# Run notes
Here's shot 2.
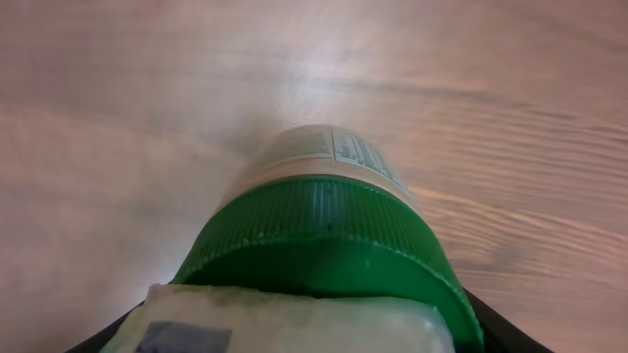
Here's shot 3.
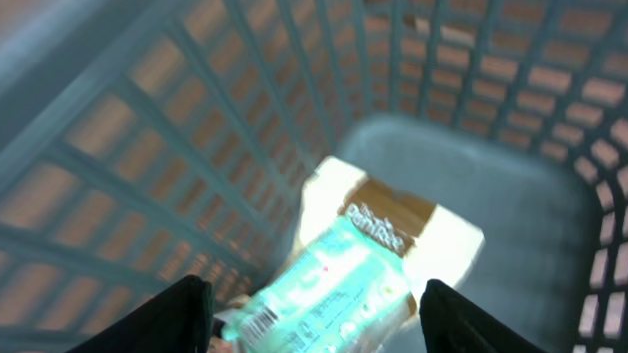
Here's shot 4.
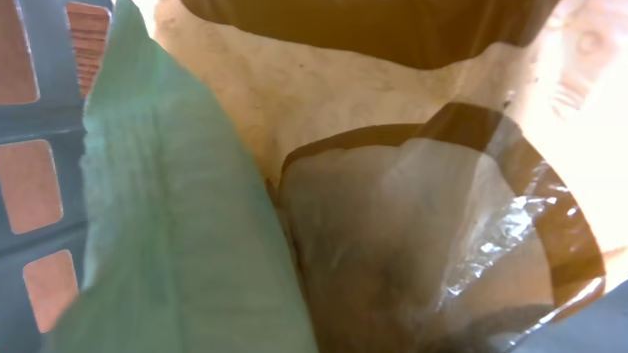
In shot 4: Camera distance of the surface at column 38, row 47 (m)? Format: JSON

{"estimate_m": 0.086}

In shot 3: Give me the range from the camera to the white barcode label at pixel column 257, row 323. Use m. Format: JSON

{"estimate_m": 0.223}

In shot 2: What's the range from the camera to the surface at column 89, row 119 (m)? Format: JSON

{"estimate_m": 0.298}

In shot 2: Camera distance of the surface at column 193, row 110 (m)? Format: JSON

{"estimate_m": 0.310}

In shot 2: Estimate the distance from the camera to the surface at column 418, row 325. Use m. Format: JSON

{"estimate_m": 0.061}

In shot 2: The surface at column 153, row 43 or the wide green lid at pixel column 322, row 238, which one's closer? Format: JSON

{"estimate": "wide green lid at pixel column 322, row 238"}

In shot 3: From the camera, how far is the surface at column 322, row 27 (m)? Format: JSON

{"estimate_m": 0.245}

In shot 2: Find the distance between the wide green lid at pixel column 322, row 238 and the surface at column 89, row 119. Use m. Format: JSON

{"estimate_m": 0.323}

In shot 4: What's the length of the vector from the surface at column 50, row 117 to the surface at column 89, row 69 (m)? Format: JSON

{"estimate_m": 0.018}

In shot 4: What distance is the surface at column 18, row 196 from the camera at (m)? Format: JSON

{"estimate_m": 0.090}

